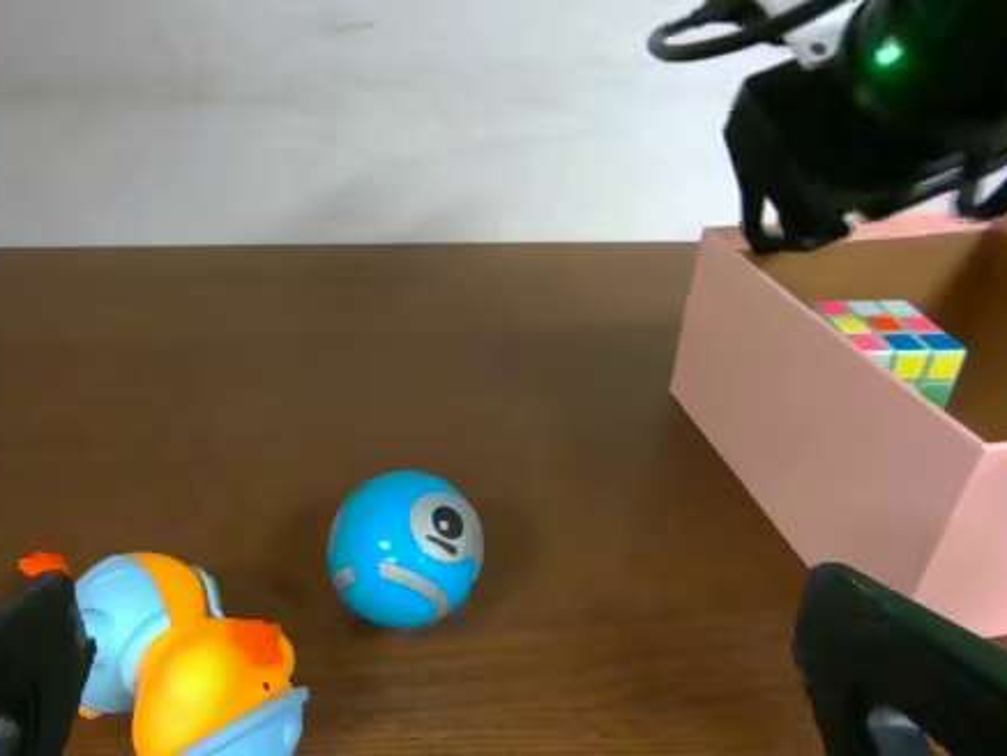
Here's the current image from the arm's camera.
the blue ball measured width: 6 cm
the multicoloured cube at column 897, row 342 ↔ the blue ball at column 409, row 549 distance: 27 cm
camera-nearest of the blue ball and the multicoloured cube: the blue ball
